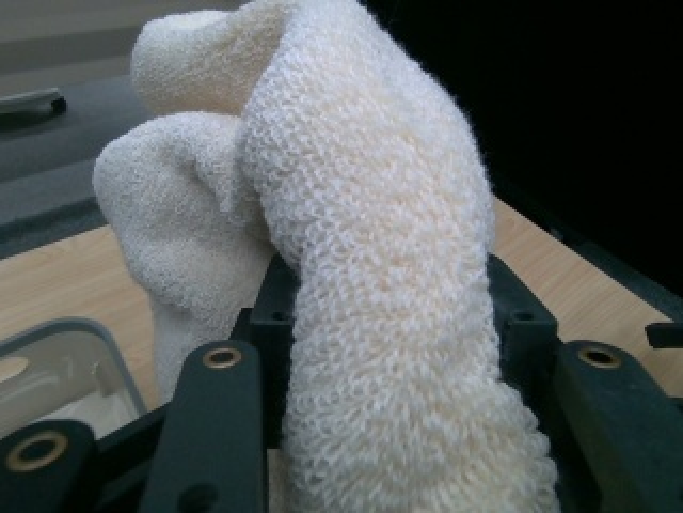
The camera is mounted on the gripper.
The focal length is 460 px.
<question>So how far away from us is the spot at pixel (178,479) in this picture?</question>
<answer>~5.0 cm</answer>
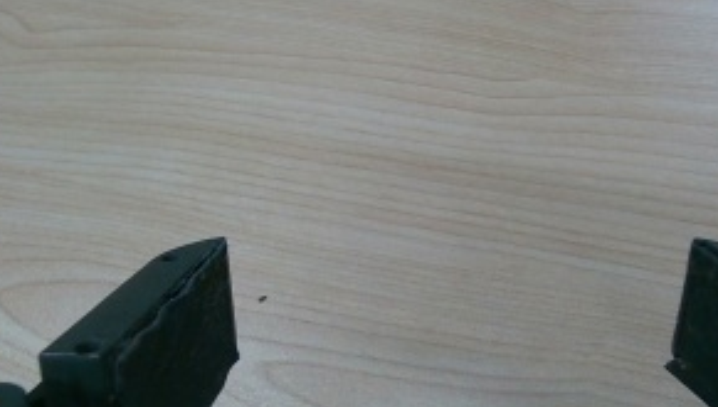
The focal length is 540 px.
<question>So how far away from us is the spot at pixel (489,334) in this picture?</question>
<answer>~13.8 cm</answer>
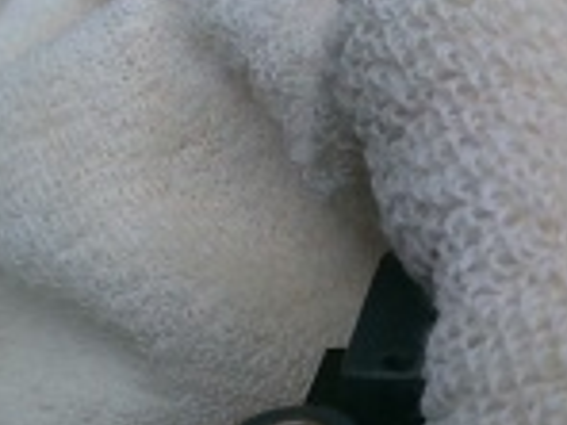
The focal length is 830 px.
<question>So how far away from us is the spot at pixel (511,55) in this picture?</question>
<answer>~8.1 cm</answer>
